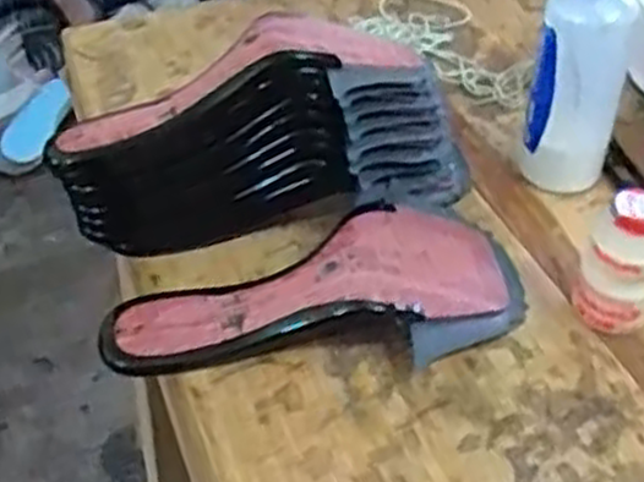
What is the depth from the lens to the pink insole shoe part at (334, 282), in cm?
53.3
